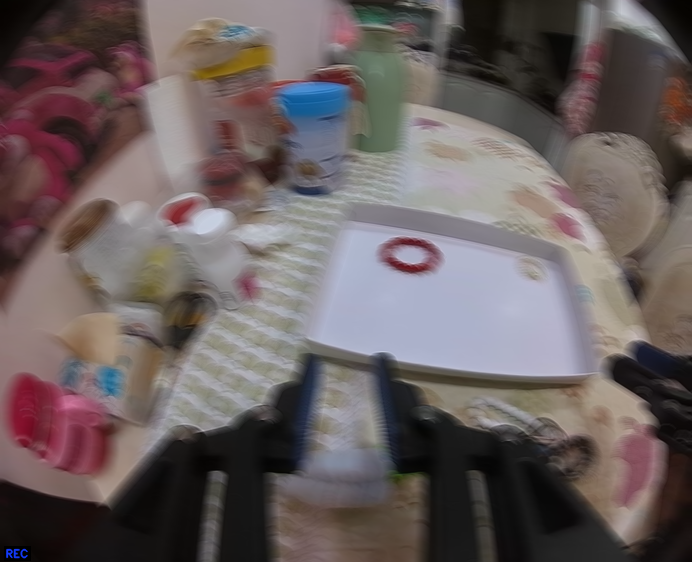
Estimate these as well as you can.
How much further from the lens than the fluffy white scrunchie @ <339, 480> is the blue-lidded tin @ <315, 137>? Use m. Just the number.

0.191

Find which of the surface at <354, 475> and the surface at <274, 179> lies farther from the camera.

surface at <274, 179>

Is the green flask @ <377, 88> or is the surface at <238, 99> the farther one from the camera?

green flask @ <377, 88>

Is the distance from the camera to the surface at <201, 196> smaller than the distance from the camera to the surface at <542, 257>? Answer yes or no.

yes

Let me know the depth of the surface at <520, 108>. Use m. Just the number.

2.107

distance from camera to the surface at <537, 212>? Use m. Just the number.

0.424

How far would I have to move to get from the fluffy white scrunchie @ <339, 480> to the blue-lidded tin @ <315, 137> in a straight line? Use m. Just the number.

0.396

